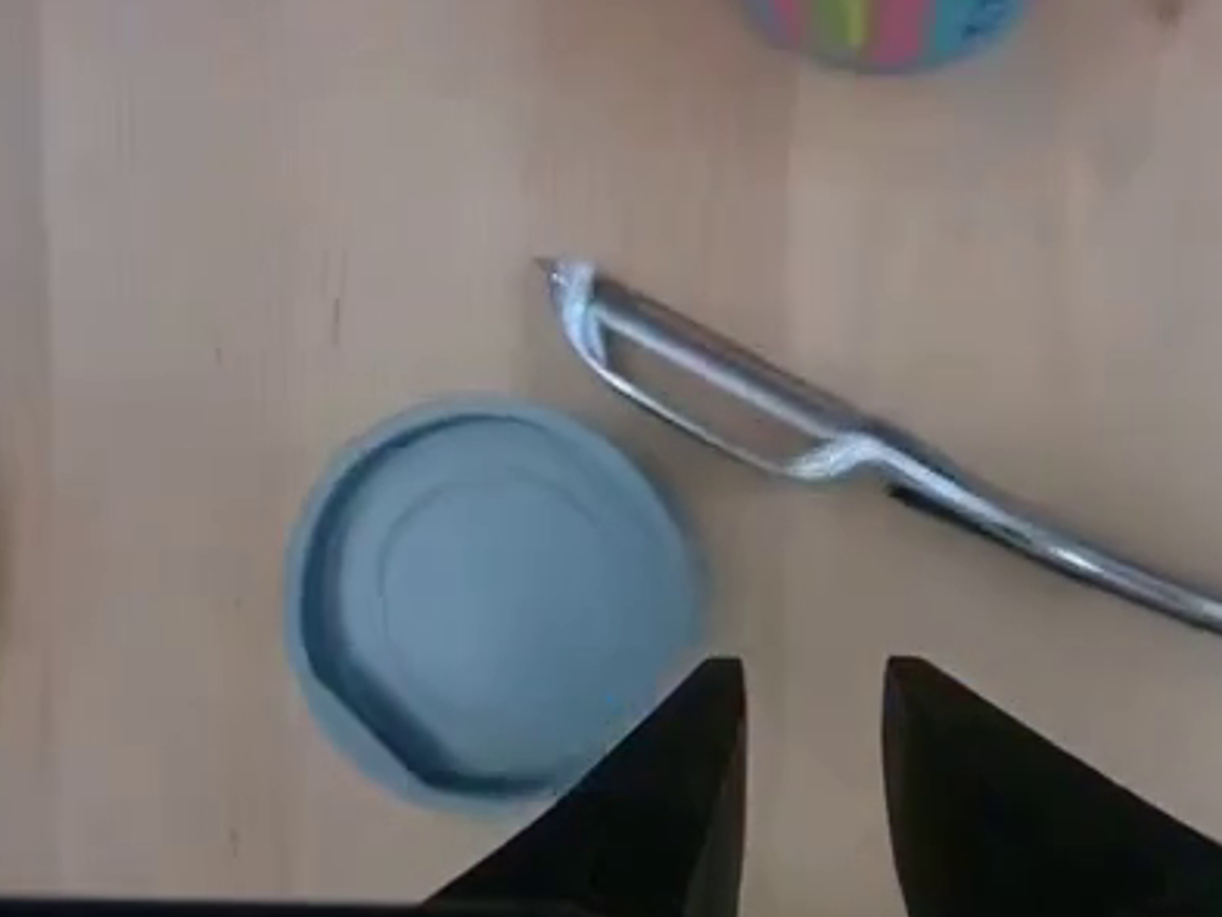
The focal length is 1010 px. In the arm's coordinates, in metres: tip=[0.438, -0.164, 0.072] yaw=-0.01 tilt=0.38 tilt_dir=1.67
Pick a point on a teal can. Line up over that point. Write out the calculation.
Teal can: pixel (881, 10)
Spot straight below the gripper: (792, 639)
Gap right in the picture ≈ 0.014 m
Gap up in the picture ≈ 0.096 m
Picture right, in the arm's axes = (cos(yaw), sin(yaw)) = (cos(-0.01), sin(-0.01)) = (1.000, -0.010)
Picture up, in the arm's axes = (-sin(yaw), cos(yaw)) = (0.010, 1.000)
Move = gap right × picture right + gap up × picture up = 0.014 × (1.000, -0.010) + 0.096 × (0.010, 1.000) = (0.015, 0.096) m
New position = tip + move = (0.438, -0.164) + (0.015, 0.096) = (0.453, -0.068) m
Length of the move = √(0.015² + 0.096²) = 0.097 m
Lined up to begin with (within 0.02 m)? 0.097 ≥ 0.02, so no
